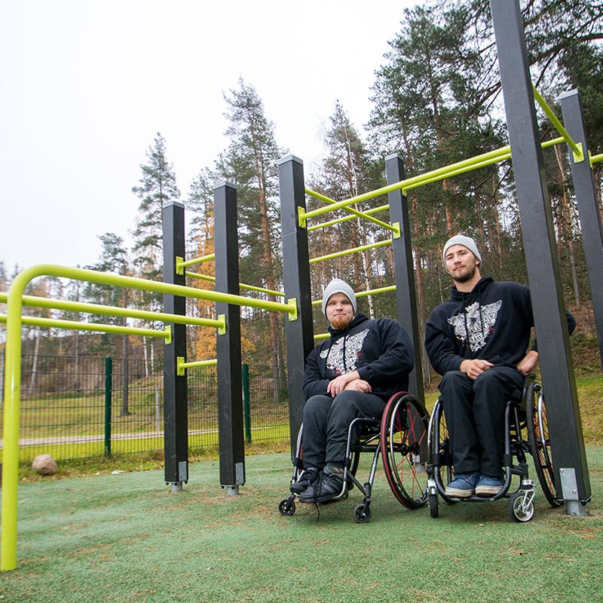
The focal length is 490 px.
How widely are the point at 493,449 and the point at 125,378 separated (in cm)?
565

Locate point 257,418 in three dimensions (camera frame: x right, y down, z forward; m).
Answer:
(-0.64, 1.70, 7.14)

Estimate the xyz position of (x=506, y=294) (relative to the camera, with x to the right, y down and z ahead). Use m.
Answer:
(0.87, -0.03, 2.07)

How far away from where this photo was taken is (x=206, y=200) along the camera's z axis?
16.6 metres

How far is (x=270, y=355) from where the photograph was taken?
1653cm

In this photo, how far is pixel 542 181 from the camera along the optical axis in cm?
189

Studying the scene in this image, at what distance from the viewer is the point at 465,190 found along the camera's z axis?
857 centimetres

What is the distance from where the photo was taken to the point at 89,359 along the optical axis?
6.04m

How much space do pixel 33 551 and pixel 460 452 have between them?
5.16 feet

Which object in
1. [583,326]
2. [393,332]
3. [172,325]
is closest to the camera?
[393,332]

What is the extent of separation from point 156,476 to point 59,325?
2.09m

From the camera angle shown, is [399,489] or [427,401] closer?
[399,489]

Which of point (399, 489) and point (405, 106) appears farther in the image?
point (405, 106)

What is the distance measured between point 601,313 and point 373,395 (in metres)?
1.55

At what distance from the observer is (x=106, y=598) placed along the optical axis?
3.88ft

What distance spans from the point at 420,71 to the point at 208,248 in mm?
8173

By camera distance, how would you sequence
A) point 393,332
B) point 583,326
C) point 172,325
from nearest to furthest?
point 393,332, point 172,325, point 583,326

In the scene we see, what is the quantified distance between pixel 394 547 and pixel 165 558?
70cm

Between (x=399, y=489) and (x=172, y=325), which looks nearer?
(x=399, y=489)

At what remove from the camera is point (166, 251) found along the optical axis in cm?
339

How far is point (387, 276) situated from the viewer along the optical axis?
16531 mm

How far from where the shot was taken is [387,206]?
344 centimetres

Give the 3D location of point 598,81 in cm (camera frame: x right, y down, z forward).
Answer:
(437, -324, 723)
